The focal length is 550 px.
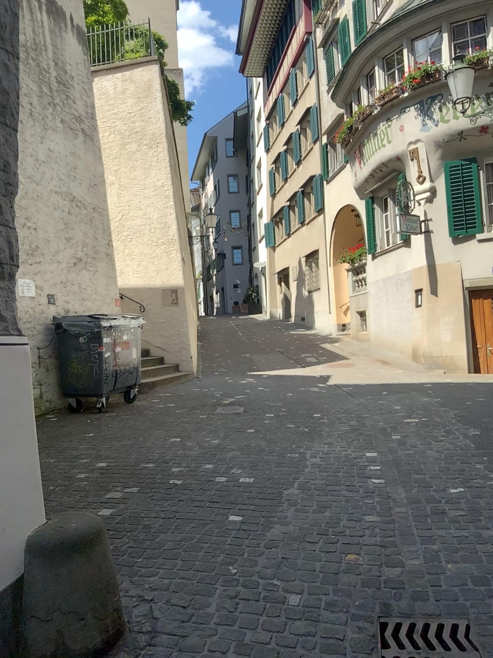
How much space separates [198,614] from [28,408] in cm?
113

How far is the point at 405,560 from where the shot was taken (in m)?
2.79

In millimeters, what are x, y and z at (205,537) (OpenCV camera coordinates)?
(-241, 1201, 3133)

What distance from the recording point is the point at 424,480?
158 inches

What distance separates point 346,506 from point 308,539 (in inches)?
22.9

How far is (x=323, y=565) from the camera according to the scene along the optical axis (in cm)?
276

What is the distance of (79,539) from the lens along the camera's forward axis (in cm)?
211

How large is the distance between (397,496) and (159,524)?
5.26 ft

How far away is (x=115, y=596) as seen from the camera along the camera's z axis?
2.17 m

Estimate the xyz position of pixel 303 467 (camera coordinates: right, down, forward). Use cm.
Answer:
(45, 115, 448)

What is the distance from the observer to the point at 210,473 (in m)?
4.39

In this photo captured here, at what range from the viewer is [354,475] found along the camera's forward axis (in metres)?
4.21

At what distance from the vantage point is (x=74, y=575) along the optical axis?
207cm

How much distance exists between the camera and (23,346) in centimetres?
215

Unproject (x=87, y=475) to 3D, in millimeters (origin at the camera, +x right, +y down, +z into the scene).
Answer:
(-1271, 1177, 4344)
